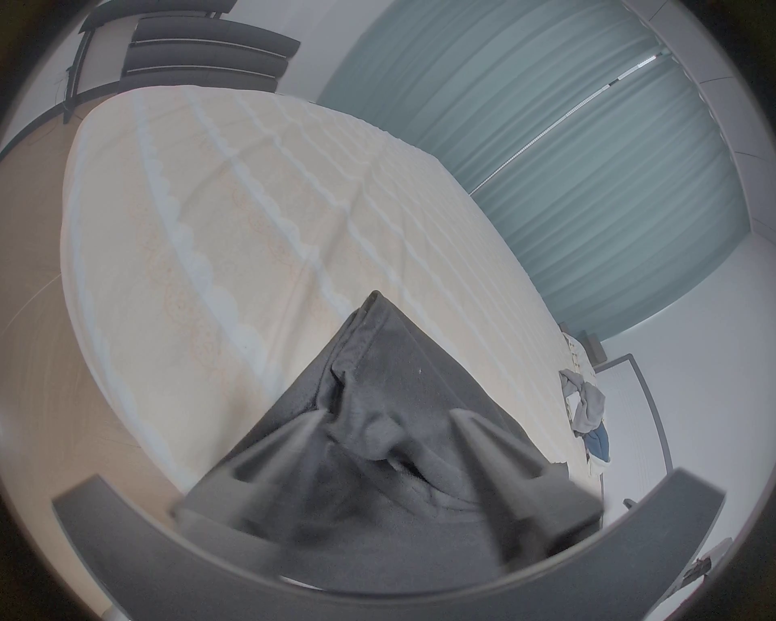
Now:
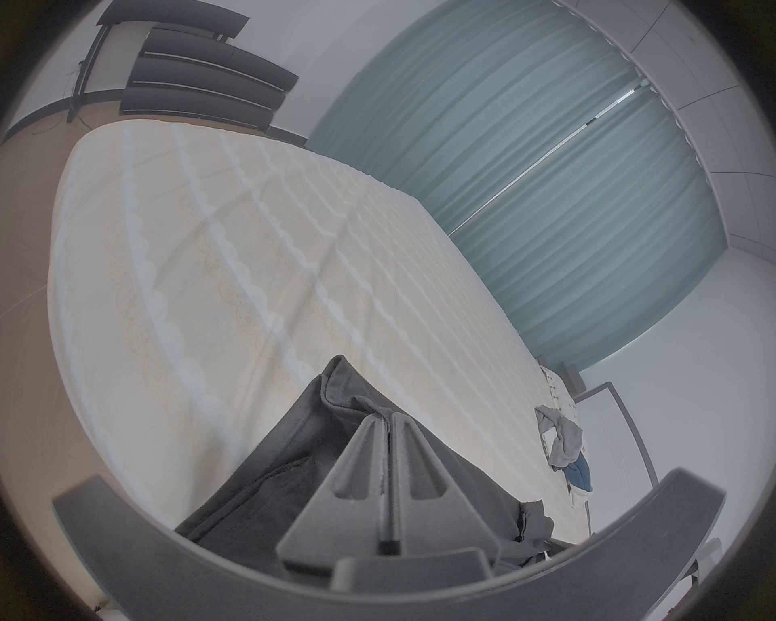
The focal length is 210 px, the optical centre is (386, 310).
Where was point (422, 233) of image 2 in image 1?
[444, 190]
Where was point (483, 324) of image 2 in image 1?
[509, 282]
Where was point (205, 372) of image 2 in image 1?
[236, 299]
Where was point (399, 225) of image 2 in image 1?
[421, 179]
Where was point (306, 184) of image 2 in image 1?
[326, 135]
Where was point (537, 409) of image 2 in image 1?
[561, 372]
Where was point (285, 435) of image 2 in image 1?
[328, 365]
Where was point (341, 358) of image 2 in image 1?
[377, 294]
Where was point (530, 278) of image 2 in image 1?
[553, 241]
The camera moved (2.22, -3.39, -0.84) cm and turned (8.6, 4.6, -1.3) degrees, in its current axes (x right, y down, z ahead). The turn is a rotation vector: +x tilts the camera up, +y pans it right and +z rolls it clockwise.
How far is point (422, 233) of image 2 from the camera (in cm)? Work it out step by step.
Match in image 1: (444, 190)
Lens distortion: too large to triangulate
Depth ≈ 76.7 cm
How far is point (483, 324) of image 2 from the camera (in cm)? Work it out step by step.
Match in image 1: (509, 282)
Lens distortion: too large to triangulate
Depth ≈ 66.9 cm
